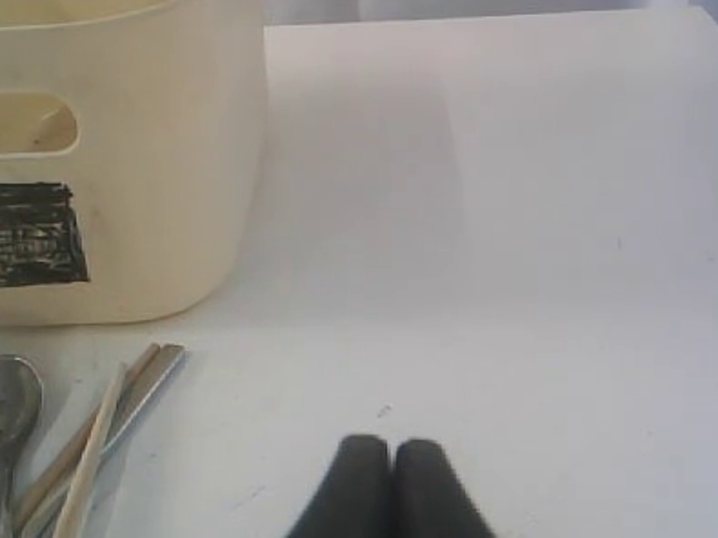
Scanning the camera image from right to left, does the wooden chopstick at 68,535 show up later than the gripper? Yes
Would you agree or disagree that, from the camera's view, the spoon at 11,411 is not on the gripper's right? Agree
